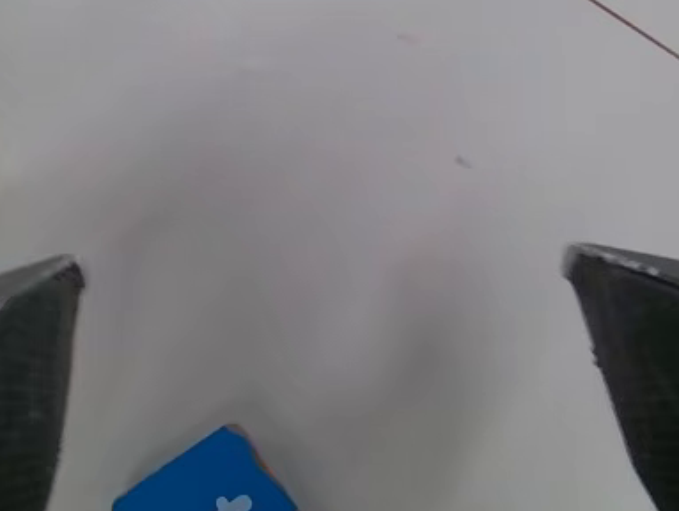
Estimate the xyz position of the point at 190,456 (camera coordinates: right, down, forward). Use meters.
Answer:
(-0.028, 0.038, 0.130)

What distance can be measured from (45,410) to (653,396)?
0.234ft

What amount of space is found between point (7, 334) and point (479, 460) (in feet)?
0.34

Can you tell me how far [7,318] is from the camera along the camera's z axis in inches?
2.80

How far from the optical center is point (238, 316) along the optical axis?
0.527ft

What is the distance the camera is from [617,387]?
0.313 ft

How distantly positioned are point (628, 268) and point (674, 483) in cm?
2.5

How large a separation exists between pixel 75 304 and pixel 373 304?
0.281ft

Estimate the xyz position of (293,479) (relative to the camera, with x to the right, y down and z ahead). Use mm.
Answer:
(-10, 46, 146)

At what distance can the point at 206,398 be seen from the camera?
149 millimetres

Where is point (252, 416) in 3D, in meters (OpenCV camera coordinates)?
(-0.019, 0.034, 0.151)

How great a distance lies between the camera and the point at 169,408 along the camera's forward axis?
0.15 m

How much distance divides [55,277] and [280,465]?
7.7 centimetres

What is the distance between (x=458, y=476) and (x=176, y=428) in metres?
0.06

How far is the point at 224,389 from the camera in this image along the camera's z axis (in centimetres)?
15.1

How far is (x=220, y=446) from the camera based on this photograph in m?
0.13

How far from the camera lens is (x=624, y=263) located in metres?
0.09

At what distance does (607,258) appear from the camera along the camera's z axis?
0.314 feet
